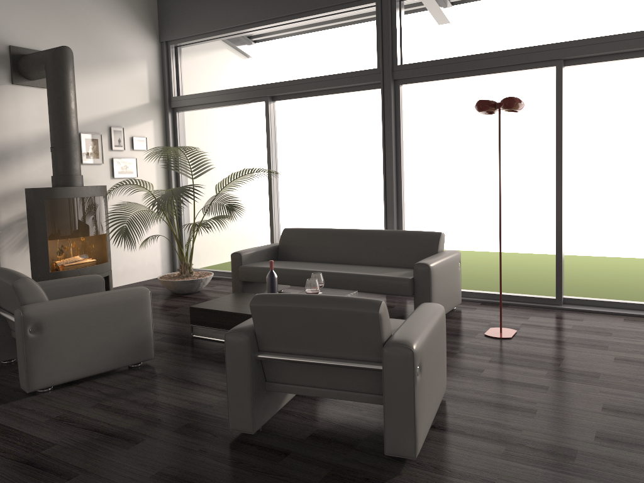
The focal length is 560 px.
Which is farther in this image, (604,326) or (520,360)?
(604,326)

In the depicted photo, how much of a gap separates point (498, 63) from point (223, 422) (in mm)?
3964

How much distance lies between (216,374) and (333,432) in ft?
3.76

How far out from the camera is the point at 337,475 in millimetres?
2360

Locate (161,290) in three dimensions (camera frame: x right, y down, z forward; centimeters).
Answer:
(-186, 82, 647)

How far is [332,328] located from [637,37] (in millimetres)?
3798

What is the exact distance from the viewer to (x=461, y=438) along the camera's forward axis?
8.70 ft

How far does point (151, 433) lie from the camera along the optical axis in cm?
281

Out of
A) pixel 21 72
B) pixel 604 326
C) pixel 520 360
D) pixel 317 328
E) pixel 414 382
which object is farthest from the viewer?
pixel 21 72

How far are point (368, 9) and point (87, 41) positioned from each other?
322cm

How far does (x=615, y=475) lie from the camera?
2291mm

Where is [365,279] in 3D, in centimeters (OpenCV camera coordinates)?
(37, 51, 472)

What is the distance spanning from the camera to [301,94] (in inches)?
253

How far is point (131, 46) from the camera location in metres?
6.90

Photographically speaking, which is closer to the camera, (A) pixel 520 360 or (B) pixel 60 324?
(B) pixel 60 324

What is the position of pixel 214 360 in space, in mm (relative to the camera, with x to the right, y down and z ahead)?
(-754, 985, 3917)

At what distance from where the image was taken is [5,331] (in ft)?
12.9

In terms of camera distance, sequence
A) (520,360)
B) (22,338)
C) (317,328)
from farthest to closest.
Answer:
1. (520,360)
2. (22,338)
3. (317,328)

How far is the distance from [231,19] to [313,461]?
552 cm

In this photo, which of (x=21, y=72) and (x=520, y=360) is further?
(x=21, y=72)

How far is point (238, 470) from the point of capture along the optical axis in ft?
7.96

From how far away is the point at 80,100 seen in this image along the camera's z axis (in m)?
6.32

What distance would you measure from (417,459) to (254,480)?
0.72 meters
